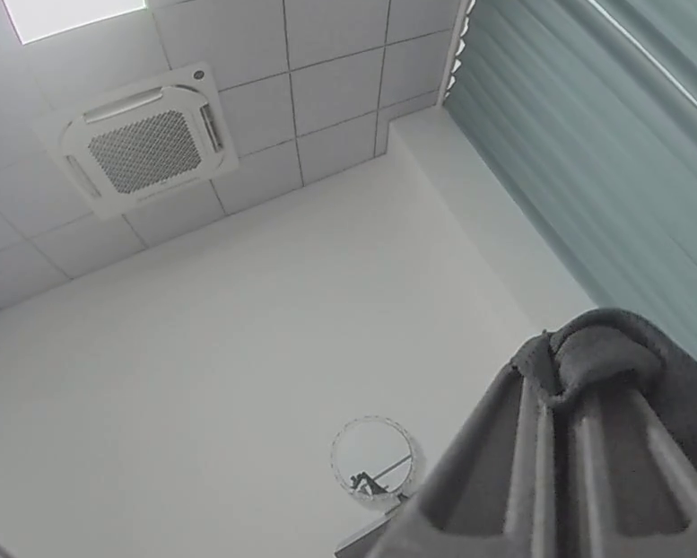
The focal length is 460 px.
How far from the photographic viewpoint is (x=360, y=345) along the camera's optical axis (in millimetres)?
3166

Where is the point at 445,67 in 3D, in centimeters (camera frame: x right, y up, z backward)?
(62.2, 146.8, -304.2)

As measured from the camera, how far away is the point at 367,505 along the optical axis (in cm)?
285.6

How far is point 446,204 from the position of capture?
3.110m

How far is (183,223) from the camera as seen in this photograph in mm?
3336

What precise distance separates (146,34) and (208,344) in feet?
6.217

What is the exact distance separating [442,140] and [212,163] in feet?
5.198

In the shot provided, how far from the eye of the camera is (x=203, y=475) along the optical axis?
2981 millimetres

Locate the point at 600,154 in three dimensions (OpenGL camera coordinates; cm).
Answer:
(126.3, 59.2, -208.2)

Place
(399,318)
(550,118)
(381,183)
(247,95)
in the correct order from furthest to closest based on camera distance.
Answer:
1. (381,183)
2. (399,318)
3. (247,95)
4. (550,118)

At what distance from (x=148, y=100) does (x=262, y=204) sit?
1347 millimetres

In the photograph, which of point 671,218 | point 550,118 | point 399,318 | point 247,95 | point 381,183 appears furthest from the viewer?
point 381,183

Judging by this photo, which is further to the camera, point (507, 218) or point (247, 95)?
point (507, 218)

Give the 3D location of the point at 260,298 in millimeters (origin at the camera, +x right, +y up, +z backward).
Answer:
(-576, -135, -3311)

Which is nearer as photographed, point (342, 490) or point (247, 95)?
point (247, 95)

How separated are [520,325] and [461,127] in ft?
4.949

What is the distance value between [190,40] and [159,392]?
6.873 ft

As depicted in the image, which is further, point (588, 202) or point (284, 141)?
point (284, 141)

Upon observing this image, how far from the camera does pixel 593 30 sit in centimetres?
170.3

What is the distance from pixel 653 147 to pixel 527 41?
0.954 m

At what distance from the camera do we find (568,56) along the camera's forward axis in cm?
194.5

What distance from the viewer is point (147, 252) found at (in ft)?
11.401

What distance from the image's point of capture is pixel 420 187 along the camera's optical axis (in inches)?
130.04
